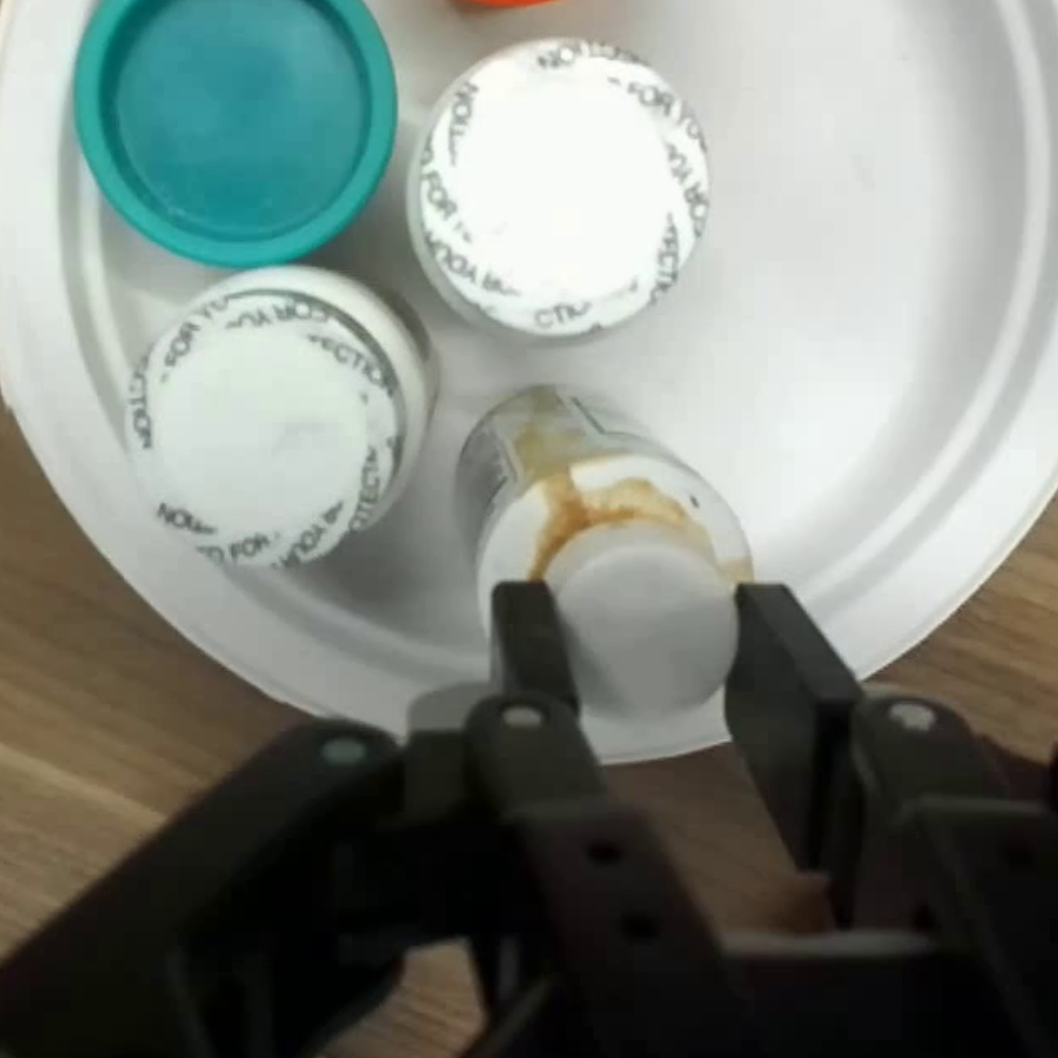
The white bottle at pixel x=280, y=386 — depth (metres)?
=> It's roughly 0.172 m from the lens.
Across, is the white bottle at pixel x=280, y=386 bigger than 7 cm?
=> no
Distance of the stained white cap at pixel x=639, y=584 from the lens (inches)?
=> I'd say 6.4 in.
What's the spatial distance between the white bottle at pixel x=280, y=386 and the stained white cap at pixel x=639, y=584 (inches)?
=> The distance is about 2.2 in.
